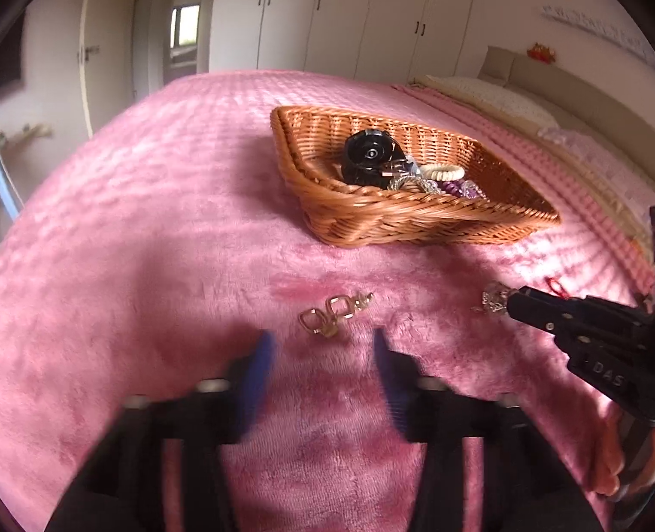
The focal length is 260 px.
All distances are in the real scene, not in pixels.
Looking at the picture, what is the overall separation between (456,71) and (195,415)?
281.7 centimetres

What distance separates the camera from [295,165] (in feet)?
0.462

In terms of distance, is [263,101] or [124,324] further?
[263,101]

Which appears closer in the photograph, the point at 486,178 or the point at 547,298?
the point at 547,298

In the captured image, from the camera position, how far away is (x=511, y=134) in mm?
757

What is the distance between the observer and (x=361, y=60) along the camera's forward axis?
5.291 feet

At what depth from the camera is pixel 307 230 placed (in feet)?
0.635

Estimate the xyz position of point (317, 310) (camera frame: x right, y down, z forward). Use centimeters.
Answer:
(-0.5, 2.5, 14.9)

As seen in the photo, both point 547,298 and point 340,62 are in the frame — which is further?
point 340,62

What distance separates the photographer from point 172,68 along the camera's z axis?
270.7cm

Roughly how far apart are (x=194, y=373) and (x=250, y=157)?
234 millimetres

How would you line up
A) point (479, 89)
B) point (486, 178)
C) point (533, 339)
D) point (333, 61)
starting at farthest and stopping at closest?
point (333, 61) → point (479, 89) → point (486, 178) → point (533, 339)

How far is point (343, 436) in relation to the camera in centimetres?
10.1

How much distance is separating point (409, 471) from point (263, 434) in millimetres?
70

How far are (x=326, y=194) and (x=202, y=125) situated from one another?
0.345 meters

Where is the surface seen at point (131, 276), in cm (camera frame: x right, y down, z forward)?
(-12.8, 0.6, 13.7)

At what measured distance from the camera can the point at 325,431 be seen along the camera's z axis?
10.2cm

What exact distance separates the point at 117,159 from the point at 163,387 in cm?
31.7

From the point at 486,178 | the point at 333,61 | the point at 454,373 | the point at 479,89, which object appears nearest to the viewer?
the point at 454,373

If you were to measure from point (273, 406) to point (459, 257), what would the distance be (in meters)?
0.185

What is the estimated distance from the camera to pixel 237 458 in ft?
0.280

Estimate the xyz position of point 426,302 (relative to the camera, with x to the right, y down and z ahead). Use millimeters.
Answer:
(66, 24, 167)

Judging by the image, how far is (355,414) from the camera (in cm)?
11.0
